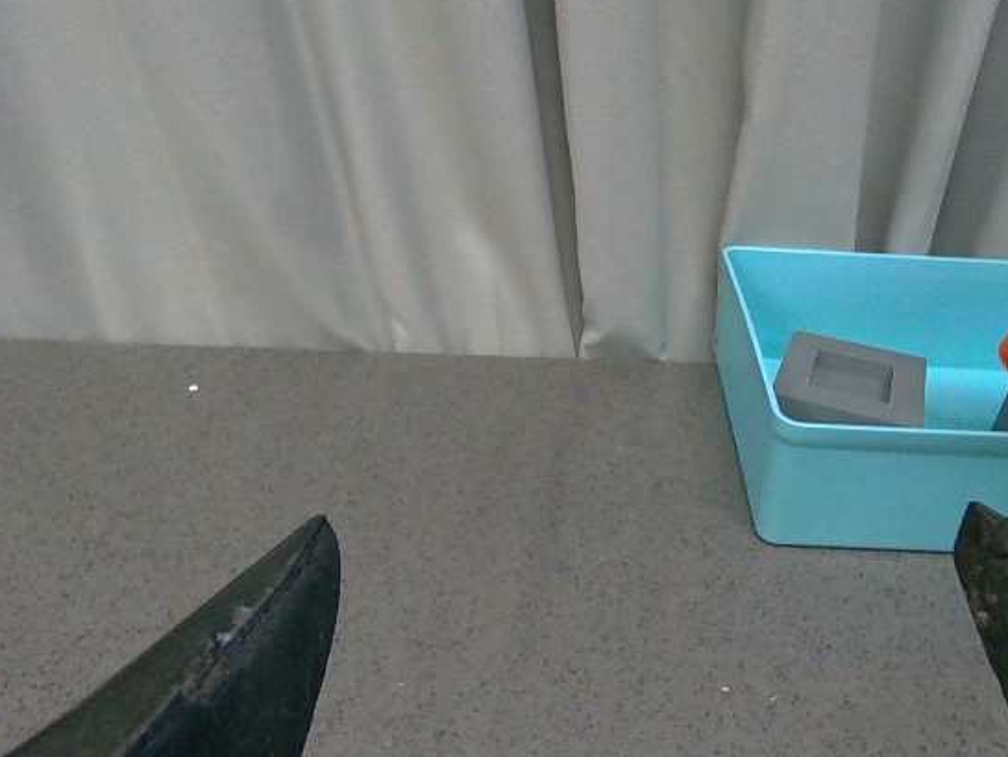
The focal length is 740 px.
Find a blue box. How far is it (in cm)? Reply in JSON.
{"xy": [825, 483], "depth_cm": 42.7}
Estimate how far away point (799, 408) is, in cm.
45.1
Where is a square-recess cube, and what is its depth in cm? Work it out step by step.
Pixel: (831, 382)
Edges: (780, 371), (923, 400)
Span in pixels = sqrt((923 - 780)^2 + (400 - 371)^2) = 146 px
True span: about 9.0 cm
Depth = focal length * true span / span in pixels = 740 * 9.0 / 146 = 45.6 cm
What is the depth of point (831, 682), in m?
0.39
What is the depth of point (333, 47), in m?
0.52
